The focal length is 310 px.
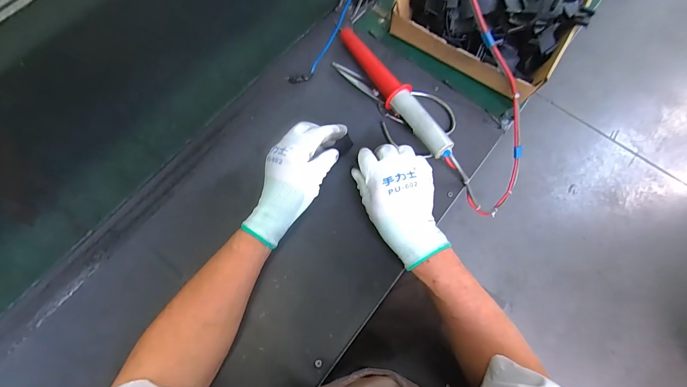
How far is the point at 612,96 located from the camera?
148.8 centimetres

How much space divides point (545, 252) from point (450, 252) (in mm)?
1064

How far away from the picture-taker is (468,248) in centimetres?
119.7

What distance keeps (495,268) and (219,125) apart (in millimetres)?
1113

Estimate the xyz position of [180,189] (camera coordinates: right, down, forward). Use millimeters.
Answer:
(-226, -5, 434)

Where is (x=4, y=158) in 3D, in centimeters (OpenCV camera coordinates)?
(-49.9, -5.2, 46.0)

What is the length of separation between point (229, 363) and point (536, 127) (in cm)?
153.5

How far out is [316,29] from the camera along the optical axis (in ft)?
1.70

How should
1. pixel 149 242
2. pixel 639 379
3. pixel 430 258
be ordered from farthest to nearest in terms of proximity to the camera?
1. pixel 639 379
2. pixel 149 242
3. pixel 430 258

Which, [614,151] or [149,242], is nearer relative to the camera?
[149,242]

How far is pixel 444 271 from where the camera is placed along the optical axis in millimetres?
362

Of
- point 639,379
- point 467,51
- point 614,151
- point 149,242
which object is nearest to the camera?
point 149,242

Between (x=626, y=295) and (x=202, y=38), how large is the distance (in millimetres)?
1560

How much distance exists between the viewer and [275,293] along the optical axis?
39.5cm

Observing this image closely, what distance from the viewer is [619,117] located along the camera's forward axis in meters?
1.48

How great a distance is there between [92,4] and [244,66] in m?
0.31

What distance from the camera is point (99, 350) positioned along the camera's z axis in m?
0.38

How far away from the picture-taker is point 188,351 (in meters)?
0.32

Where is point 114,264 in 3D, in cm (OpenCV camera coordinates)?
(-29.7, 9.2, 40.5)

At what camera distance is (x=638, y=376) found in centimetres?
105.7

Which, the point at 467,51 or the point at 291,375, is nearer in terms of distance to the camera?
the point at 291,375

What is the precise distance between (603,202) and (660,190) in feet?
1.14
